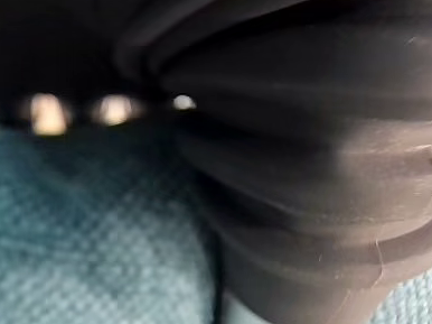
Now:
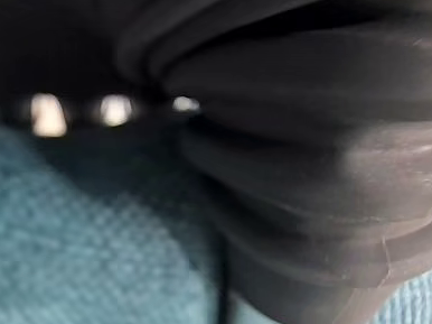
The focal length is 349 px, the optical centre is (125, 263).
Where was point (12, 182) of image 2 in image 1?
[2, 194]
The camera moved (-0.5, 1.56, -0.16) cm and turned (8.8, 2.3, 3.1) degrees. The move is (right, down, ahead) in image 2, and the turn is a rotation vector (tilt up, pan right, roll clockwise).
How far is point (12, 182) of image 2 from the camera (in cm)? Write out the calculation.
In image 1: (2, 194)
Lens distortion: small
With the camera's turn undone = (2, 194) rotated by (-8.8, -2.3, -3.1) degrees = (-14, 255)
Disparity in y = 255 - 182 = 73 px
Pixels from centre = 255 - 263 = -8 px
Depth = (focal length × move down - pixels from centre × move ahead) / disparity = (349 × 1.56 - (-8) × (-0.16)) / 73 = (544.44 - 1.28) / 73 = 543.16 / 73 = 7.4 cm
